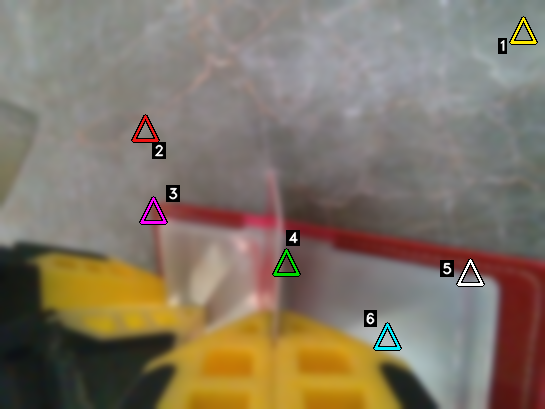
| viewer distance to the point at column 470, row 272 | 3.6 inches |
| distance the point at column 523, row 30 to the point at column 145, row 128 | 6.1 inches |
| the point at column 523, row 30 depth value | 3.1 inches |
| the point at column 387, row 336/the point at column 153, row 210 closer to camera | The point at column 387, row 336 |
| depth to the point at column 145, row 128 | 6.7 inches |
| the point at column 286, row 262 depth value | 4.8 inches |
